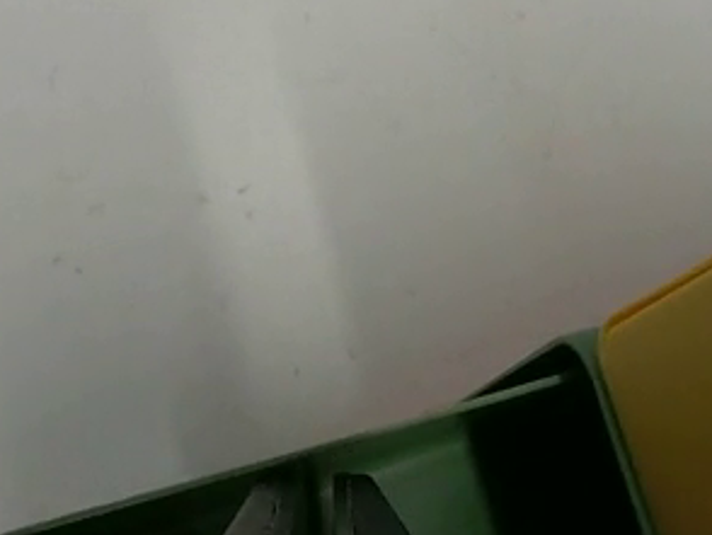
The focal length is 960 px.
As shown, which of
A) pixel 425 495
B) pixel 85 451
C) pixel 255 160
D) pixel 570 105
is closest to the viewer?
pixel 425 495

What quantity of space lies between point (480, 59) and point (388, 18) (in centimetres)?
3.4

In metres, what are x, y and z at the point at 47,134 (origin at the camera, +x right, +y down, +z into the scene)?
(-0.093, -0.040, 0.287)

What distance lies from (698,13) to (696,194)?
2.81 inches

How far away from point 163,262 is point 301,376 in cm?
5.3

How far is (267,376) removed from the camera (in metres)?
0.280

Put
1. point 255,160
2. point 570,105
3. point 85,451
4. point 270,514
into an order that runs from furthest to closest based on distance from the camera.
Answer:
point 570,105
point 255,160
point 85,451
point 270,514

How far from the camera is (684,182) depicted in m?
0.333

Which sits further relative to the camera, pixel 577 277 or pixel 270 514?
pixel 577 277

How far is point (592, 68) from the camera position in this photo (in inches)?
13.32

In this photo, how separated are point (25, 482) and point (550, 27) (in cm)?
22.9

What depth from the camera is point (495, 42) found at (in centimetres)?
33.3

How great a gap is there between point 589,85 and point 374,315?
11.6cm

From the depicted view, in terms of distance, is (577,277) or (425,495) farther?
(577,277)

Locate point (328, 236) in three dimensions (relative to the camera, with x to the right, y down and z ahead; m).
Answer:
(-0.009, -0.009, 0.298)

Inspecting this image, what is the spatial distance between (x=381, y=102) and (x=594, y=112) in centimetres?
7.5

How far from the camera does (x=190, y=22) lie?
309mm

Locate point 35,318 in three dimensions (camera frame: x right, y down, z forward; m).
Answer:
(-0.092, 0.015, 0.270)

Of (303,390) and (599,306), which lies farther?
(599,306)

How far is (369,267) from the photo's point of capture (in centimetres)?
29.7

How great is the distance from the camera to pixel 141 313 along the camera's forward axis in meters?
0.277

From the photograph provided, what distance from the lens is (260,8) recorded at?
0.316m

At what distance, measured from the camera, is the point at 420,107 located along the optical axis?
318mm
